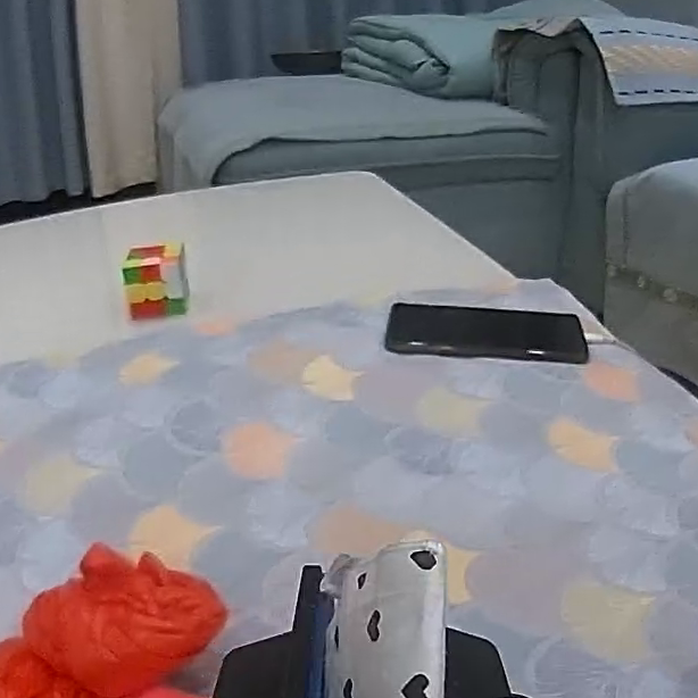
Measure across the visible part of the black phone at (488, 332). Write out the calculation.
Real size ≈ 16.6 cm
Endpoints: (386, 327), (586, 338)
Size in pixels = √((586 - 386)² + (338 - 327)²) = 200 px
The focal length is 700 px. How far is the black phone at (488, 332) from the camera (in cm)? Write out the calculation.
Depth = focal length × real size / size in pixels = 700 × 16.6 / 200 = 58.1 cm
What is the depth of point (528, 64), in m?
1.337
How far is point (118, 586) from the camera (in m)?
0.270
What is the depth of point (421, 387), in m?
0.505
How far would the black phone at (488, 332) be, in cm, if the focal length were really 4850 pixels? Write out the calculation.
Depth = focal length × real size / size in pixels = 4850 × 16.6 / 200 = 402.6 cm
